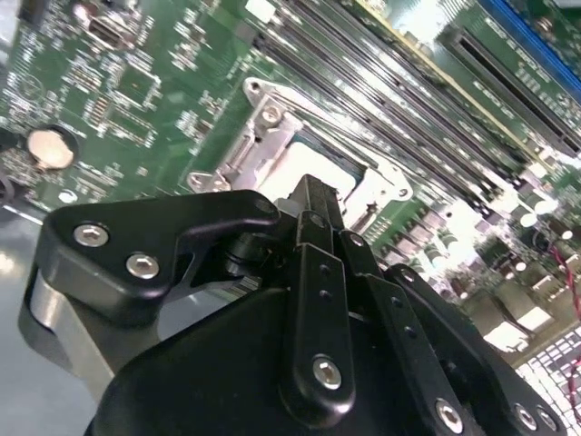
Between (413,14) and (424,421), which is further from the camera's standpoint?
(413,14)

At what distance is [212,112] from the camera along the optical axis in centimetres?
17.3

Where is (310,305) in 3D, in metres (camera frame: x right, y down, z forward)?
(0.004, 0.019, 0.077)

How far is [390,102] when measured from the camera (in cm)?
17.0

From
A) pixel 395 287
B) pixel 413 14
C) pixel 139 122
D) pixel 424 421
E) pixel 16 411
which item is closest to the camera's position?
pixel 424 421

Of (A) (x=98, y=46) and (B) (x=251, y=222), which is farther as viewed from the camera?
(A) (x=98, y=46)

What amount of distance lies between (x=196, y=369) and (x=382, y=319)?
46mm

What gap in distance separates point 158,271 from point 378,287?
2.25 inches

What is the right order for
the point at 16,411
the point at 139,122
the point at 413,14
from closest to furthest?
1. the point at 413,14
2. the point at 139,122
3. the point at 16,411

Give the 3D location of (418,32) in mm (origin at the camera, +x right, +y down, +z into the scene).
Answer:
(57, -81, 157)

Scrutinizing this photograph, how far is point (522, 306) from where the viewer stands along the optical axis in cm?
21.0

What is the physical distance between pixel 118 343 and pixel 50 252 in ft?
0.07

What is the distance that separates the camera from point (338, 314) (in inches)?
3.12

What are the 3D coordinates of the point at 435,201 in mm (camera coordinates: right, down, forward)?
(81, -8, 199)

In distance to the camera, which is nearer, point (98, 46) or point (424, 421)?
point (424, 421)

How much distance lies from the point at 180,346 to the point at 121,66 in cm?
14.6

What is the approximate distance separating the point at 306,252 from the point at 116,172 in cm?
13.5

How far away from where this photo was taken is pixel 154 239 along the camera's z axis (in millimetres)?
78

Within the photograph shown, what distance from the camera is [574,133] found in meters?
0.17

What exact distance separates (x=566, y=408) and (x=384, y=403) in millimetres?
182

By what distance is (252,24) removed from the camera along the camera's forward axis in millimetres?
140

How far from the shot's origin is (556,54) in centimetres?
15.3

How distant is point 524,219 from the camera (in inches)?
7.79
